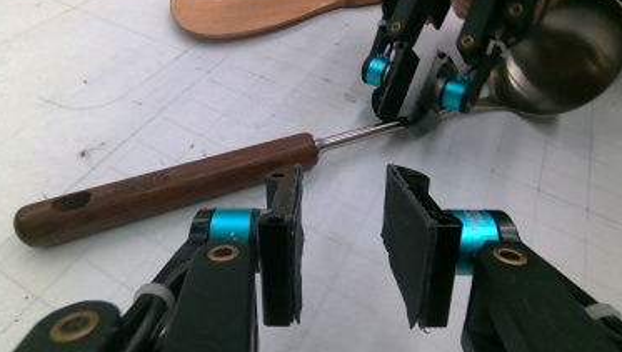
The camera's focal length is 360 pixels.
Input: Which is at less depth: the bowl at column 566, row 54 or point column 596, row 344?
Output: point column 596, row 344
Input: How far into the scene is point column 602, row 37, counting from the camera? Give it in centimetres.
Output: 20.1
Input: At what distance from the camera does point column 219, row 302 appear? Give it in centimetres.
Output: 5.6
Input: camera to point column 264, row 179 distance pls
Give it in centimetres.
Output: 17.2
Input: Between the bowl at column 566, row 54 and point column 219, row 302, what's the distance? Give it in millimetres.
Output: 242
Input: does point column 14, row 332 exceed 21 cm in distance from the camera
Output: Nope.
